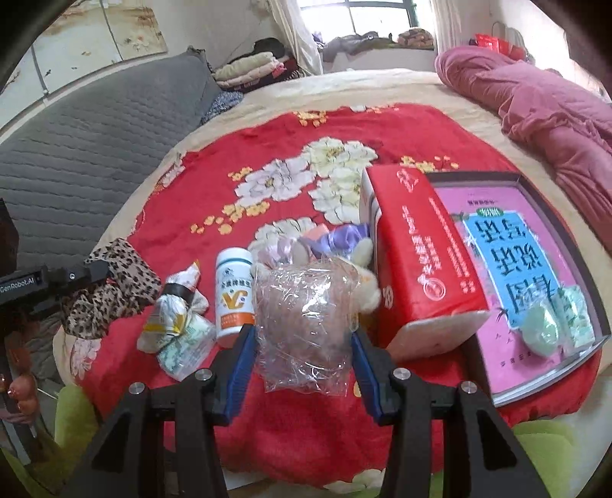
Distance of the surface at [457, 353] from the lens (inches)? Digits only. 6.7
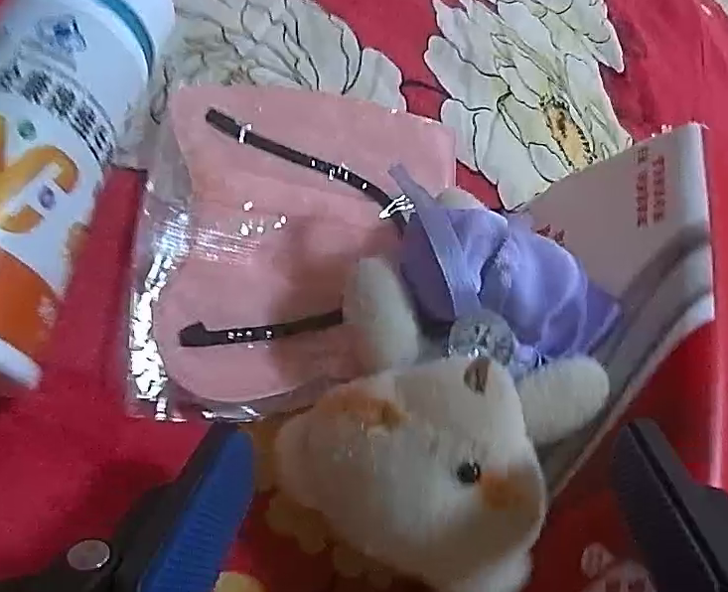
Distance of the surface at [349, 565] from the lens (inches)? Digits only. 5.8
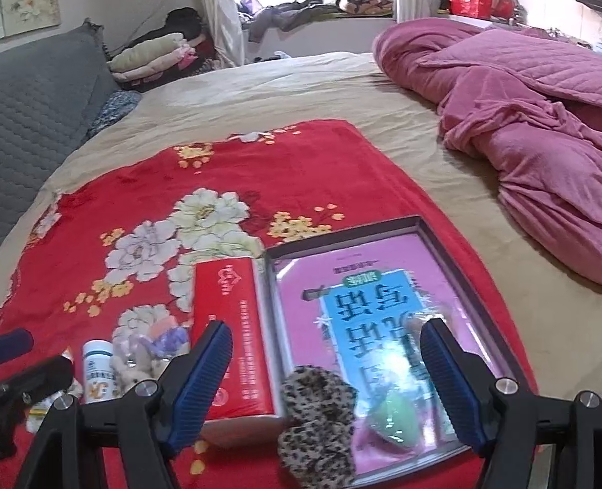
Distance of the surface at [362, 23] from the lens (inches)? Digits only. 93.5
